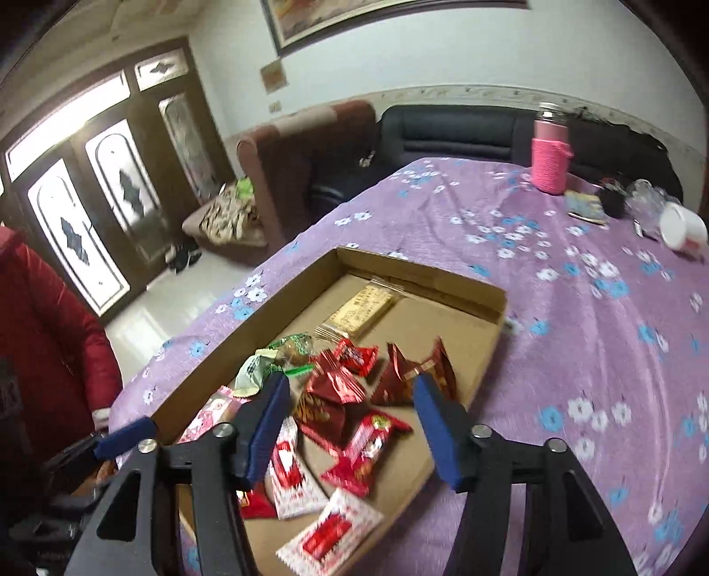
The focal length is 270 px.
Prompt: does the brown armchair at (306, 146) sit closer to the lens than the pink bottle at (552, 160) does
Response: nope

Prompt: Depth reading at the surface at (185, 196)? A rough figure will do.
Response: 2507 millimeters

Prompt: quick q: the dark red foil packets at (333, 381) farther from cam than the surface at (418, 231)?
Response: nope

Prompt: Camera distance of the surface at (313, 358)? A rough figure will do.
Response: 240 millimeters

Prompt: Estimate depth: the surface at (502, 348). A rough figure will do.
Response: 214 millimeters

Prompt: Find the distance between the surface at (204, 122) and the camera. A rough figure will do.
Response: 2303 millimeters

Prompt: Distance between the brown armchair at (306, 146) and the surface at (502, 348) please
A rough figure will do.
Response: 1417 millimeters

